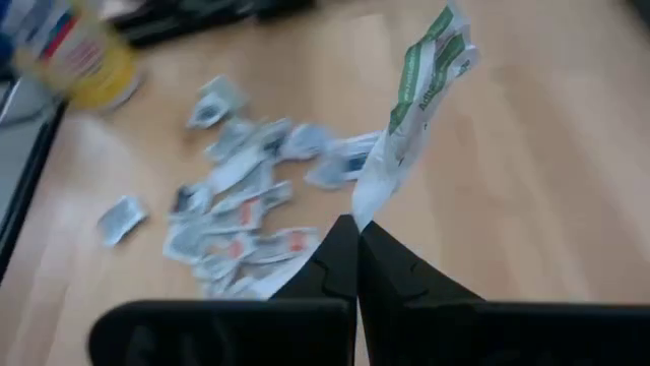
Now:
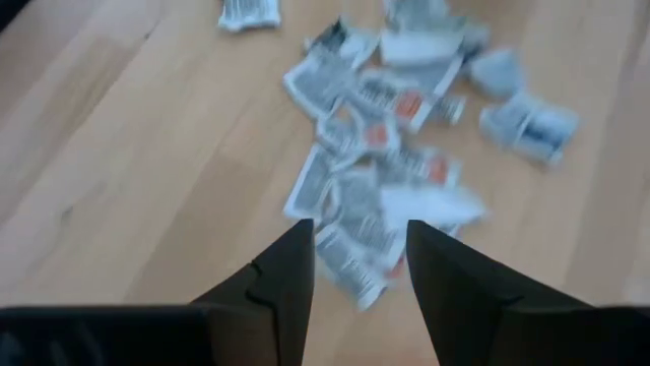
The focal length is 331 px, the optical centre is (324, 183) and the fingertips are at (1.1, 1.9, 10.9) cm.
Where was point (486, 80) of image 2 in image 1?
[297, 152]
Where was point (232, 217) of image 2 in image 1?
out of view
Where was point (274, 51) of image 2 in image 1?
[150, 236]
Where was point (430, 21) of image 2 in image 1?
[241, 143]
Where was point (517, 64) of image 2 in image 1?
[318, 125]
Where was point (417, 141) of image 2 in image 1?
[270, 231]
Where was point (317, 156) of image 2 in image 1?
[206, 291]
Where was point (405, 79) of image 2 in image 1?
[240, 193]
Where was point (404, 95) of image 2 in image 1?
[244, 204]
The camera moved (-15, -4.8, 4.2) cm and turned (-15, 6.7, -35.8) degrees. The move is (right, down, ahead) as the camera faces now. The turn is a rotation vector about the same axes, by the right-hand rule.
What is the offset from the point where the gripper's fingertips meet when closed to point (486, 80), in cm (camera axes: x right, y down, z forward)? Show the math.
In image 1: (297, 152)
Lens distortion: small
Corrected for the turn = (297, 152) rotated by (15, -6.7, 35.8) degrees = (310, 42)
Shift in x = 310 - 486 = -176 px
Pixels from centre = 310 - 324 = -14 px
Depth = (focal length × move right - pixels from centre × move ahead) / shift = (331 × (-15) - (-14) × 4.2) / (-176) = (-4965 - (-58.8)) / (-176) = -4906.2 / (-176) = 27.9 cm
Right of the camera ≈ 13.8 cm
Down from the camera ≈ -8.7 cm
From the fingertips = (right, down, depth) - fingertips = (13.8, -8.7, 27.9) - (1.1, 1.9, 10.9) = (12.7, -10.6, 17.0) cm
Between the fingers? no
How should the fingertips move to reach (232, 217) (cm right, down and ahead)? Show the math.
In image 1: out of view, so can't triangulate
Depth ≈ 23.5 cm
Right of the camera = (x - centre x) × depth / focal length = (232 - 324) × 23.5 / 331 = -6.5 cm
Down from the camera = (y - centre y) × depth / focal length = (217 - 183) × 23.5 / 331 = 2.4 cm
From the fingertips = (right, down, depth) - fingertips = (-6.5, 2.4, 23.5) - (1.1, 1.9, 10.9) = (-7.6, 0.5, 12.6) cm
Between the fingers? no
